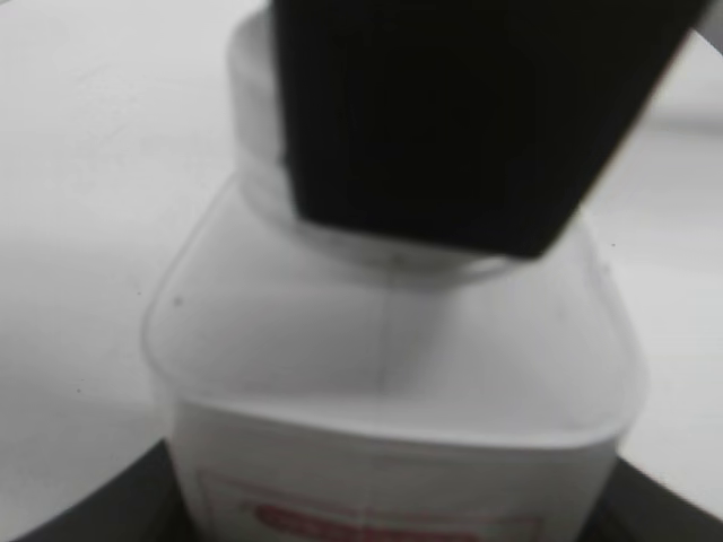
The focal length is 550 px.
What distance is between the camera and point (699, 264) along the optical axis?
21.5 centimetres

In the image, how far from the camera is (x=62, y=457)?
12.8cm

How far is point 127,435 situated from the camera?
0.13m

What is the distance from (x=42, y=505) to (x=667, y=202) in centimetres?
24.9

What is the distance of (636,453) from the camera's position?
0.15 m

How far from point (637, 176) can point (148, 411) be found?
0.747ft

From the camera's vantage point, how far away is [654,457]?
0.492 feet

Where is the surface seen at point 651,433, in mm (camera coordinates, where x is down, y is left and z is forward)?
(50, -80, 156)

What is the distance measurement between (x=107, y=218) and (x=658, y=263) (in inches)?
7.90

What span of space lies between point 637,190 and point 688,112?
109mm

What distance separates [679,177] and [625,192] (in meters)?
0.04

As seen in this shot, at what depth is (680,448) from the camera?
0.503 feet

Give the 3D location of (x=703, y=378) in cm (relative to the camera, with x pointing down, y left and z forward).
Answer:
(3.8, -10.5, 17.3)

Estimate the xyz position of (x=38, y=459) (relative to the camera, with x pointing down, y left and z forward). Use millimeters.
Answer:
(46, 74, 127)

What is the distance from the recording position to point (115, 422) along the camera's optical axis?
13.6cm

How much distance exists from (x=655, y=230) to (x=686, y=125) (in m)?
0.11

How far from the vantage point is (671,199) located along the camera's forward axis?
0.25 m

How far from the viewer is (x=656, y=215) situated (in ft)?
0.78
